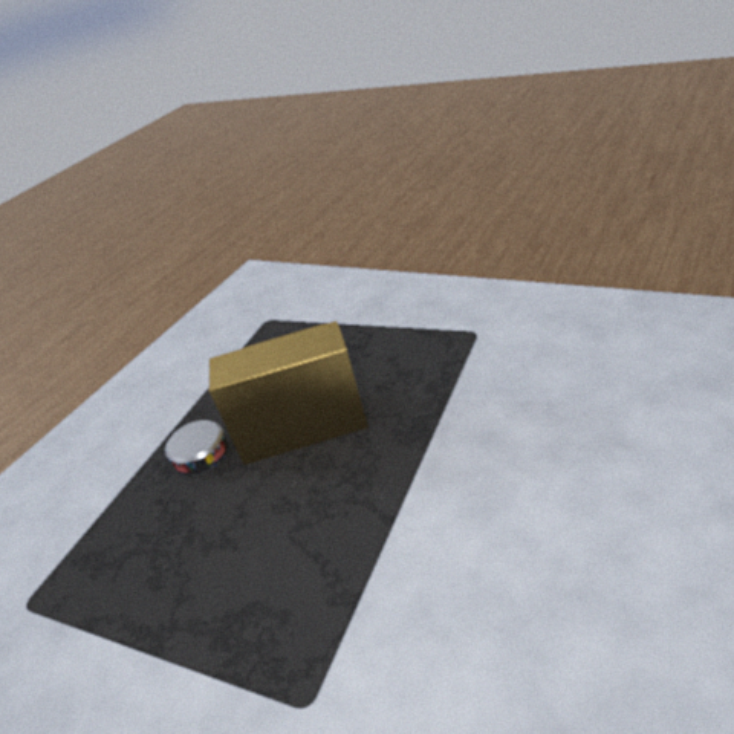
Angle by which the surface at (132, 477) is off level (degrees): 3
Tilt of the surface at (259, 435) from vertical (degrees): 0
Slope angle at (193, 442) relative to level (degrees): 0
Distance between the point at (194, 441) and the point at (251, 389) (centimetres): 14.7
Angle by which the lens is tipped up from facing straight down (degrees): 54
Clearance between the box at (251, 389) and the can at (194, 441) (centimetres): 2.0
